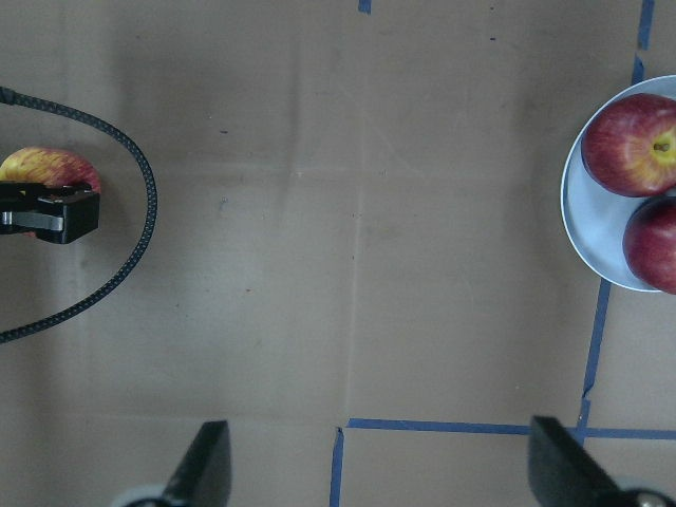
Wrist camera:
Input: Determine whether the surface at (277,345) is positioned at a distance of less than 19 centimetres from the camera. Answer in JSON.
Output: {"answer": false}
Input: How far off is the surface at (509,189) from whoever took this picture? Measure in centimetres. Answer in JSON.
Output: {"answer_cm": 43.2}
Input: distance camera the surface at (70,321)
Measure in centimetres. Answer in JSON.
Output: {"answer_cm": 44.8}
